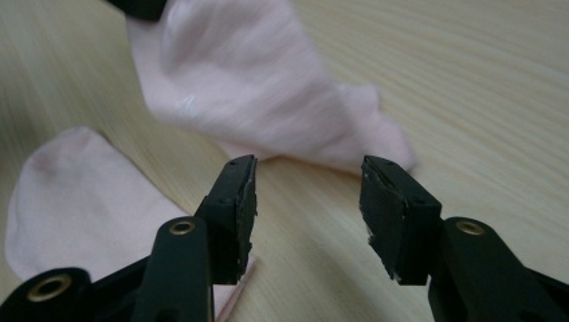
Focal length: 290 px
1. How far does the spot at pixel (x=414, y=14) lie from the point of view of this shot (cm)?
About 21.8 cm
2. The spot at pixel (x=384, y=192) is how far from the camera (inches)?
About 3.2 in
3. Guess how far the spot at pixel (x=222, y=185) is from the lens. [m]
About 0.082 m
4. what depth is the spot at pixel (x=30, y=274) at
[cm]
About 15.1 cm
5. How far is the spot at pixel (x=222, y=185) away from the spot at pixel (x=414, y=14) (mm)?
About 214 mm
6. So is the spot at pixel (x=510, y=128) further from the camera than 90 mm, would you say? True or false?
True
